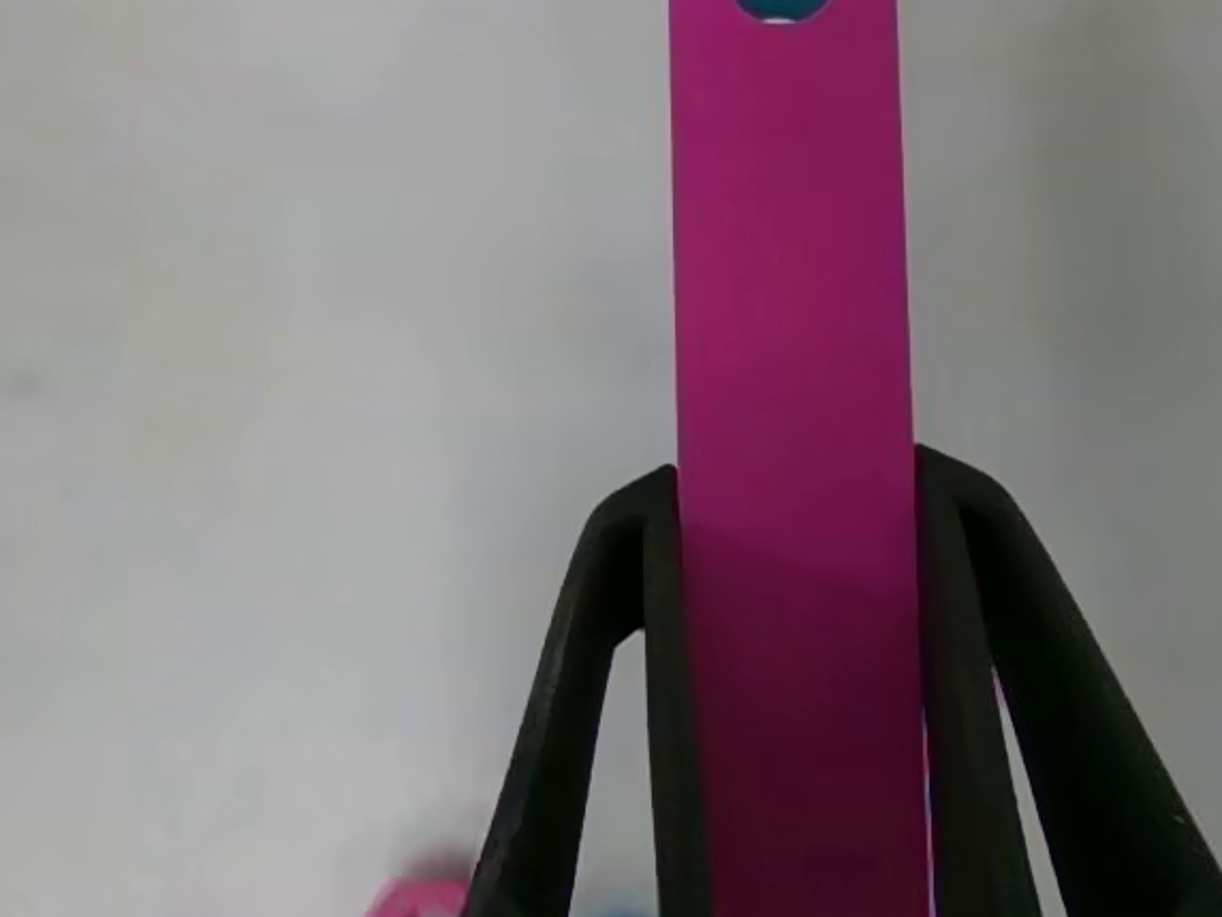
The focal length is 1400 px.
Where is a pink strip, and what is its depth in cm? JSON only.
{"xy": [789, 315], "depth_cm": 12.1}
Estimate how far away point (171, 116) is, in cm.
18.4
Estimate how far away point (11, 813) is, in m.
0.18
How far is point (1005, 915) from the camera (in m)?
0.09
